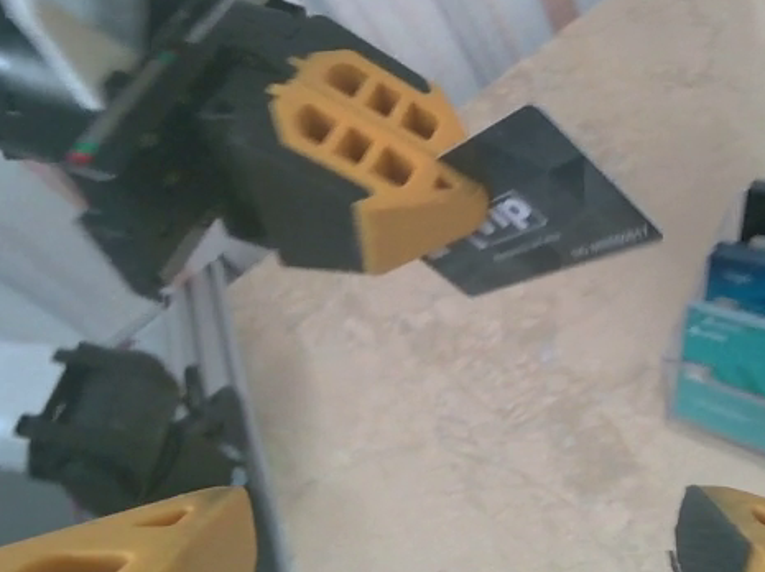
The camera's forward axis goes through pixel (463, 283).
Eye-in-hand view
Q1. Give the dark credit card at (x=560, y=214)'s location relative to the fingertip point as (x, y, z) in meters; axes follow the camera with x forward, y left, z up.
A1. 0.087, -0.026, 0.053

